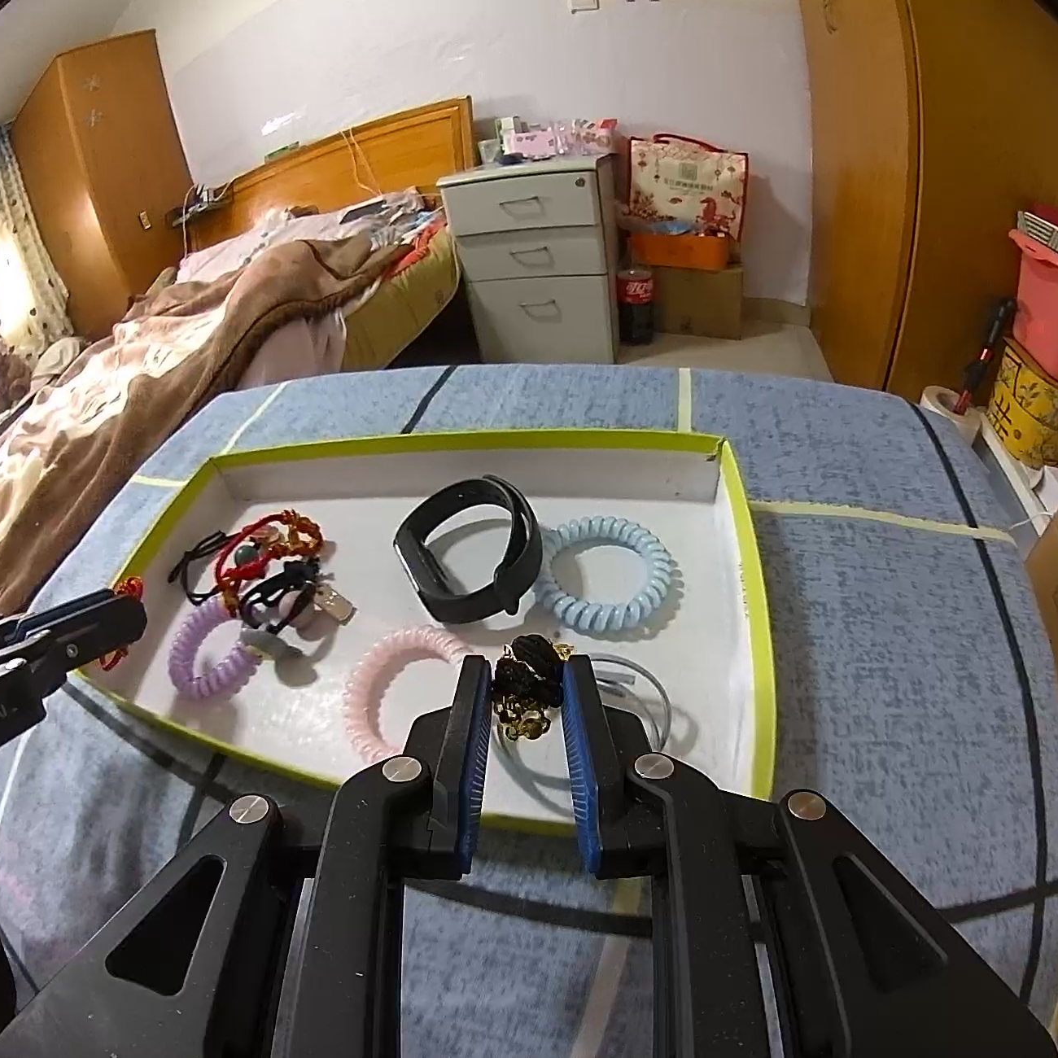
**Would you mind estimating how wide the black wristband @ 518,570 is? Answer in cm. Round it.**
~5cm.

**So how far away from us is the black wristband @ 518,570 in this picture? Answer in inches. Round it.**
~7in.

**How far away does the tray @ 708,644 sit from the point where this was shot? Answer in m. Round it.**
~0.16m.

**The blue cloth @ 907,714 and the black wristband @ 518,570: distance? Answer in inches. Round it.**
~6in.

